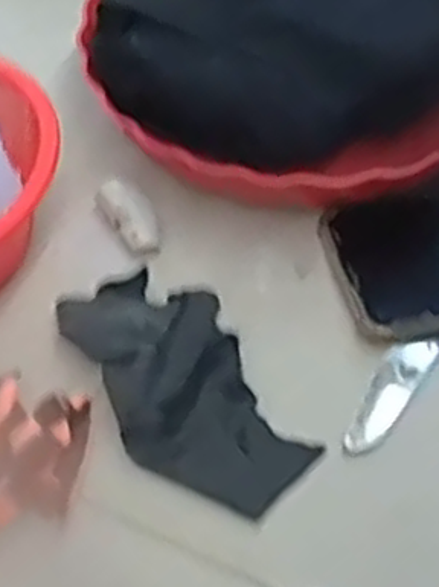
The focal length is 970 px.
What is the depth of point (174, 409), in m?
0.43
